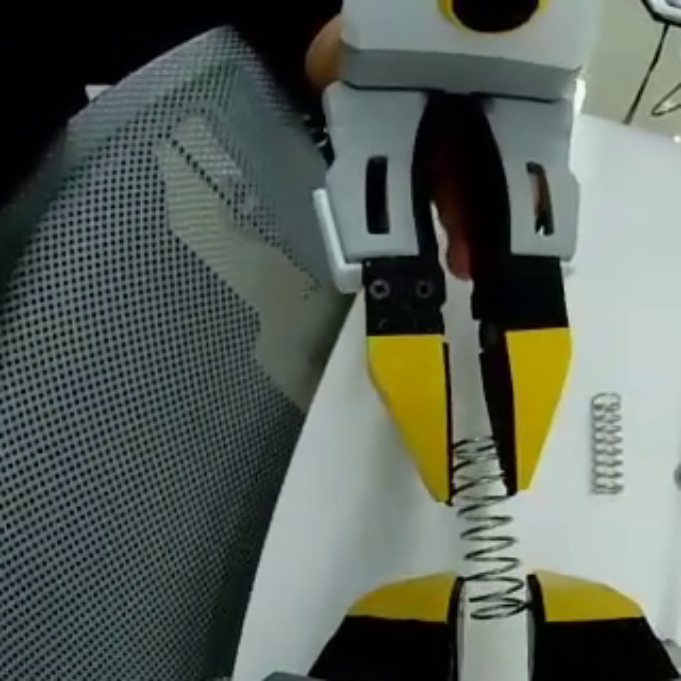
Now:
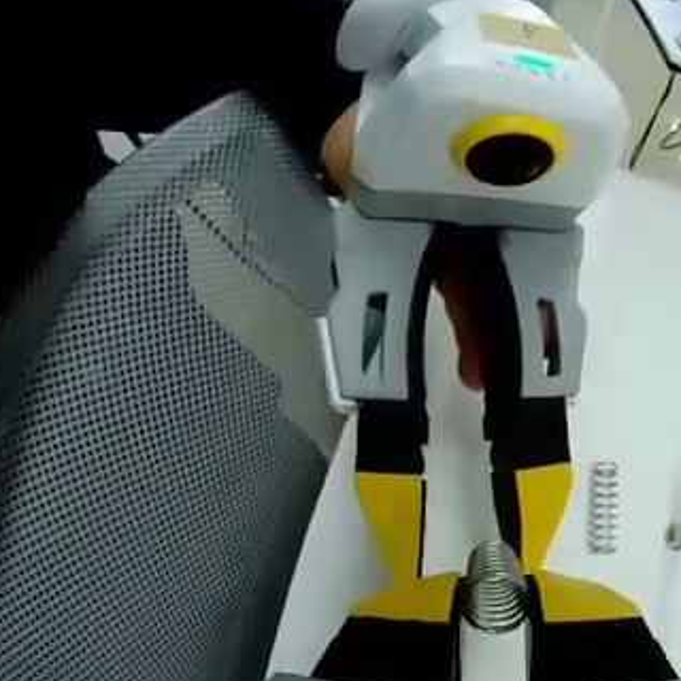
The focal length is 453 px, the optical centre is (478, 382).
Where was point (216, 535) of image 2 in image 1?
[191, 483]
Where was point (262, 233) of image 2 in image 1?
[243, 166]
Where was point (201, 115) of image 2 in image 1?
[185, 47]
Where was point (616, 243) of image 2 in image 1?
[607, 187]
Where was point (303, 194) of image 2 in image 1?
[285, 127]
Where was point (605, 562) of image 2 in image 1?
[610, 502]
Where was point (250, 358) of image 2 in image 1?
[228, 294]
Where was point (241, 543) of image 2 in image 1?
[219, 494]
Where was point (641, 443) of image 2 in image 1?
[643, 380]
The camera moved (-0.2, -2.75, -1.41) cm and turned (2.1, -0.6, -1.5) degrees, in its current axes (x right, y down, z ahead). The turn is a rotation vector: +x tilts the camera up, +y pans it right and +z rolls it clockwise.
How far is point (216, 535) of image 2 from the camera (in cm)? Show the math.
Same point in image 1: (191, 483)
Lens distortion: too large to triangulate
Depth ≈ 20.0 cm
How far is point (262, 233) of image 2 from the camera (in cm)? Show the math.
Same point in image 1: (243, 166)
Lens distortion: too large to triangulate
Depth ≈ 20.6 cm
